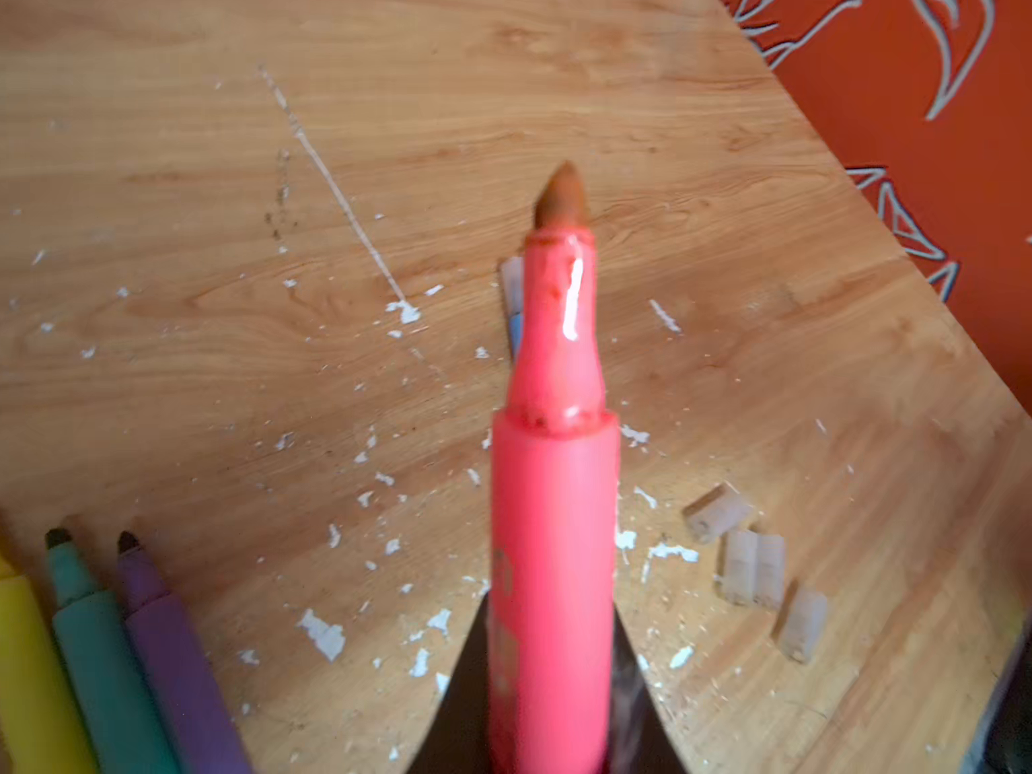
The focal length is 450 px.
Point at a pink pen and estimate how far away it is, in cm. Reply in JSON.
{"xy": [554, 425], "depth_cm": 4.8}
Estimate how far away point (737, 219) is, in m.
0.400
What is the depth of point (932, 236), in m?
0.545
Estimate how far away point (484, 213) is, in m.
0.291
